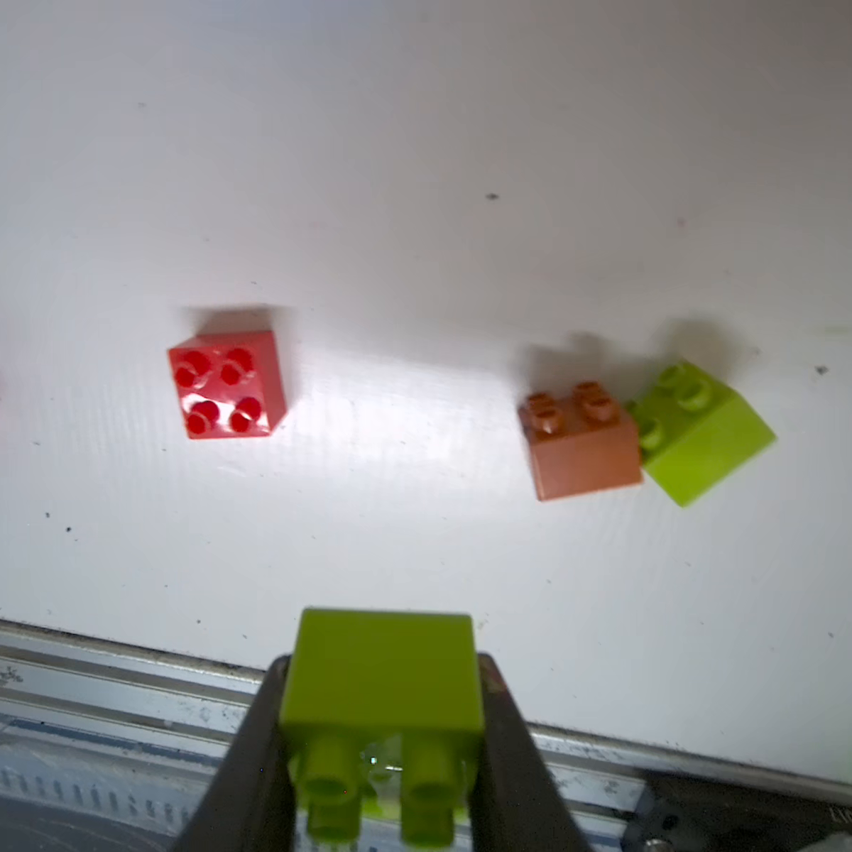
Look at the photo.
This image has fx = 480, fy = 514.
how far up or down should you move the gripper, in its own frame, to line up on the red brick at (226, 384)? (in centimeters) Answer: up 2.6 cm
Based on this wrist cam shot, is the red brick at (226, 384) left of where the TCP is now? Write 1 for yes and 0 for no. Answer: 1
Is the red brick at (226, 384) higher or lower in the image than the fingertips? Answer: higher
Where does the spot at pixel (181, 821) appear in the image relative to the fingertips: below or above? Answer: below
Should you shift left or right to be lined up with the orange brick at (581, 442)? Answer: right
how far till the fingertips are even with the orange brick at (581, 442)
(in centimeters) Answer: 6.3 cm
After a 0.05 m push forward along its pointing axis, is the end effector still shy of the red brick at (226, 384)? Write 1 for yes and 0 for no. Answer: 1
